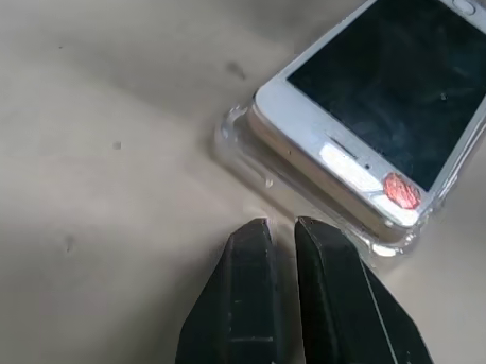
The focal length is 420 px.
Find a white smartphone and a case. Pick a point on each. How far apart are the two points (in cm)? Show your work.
White smartphone: pixel (376, 111), depth ≈ 11.8 cm
Case: pixel (241, 151), depth ≈ 11.5 cm
Gap in the image plane ≈ 4.0 cm
Depth gap = 11.8 − 11.5 = 0.3 cm
Straight-line distance = √(gap in the image plane² + depth gap²) = √(4.0² + 0.3²) = 4.0 cm
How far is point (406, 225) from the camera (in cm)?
10.2
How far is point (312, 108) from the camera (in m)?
0.11
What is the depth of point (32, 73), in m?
0.11
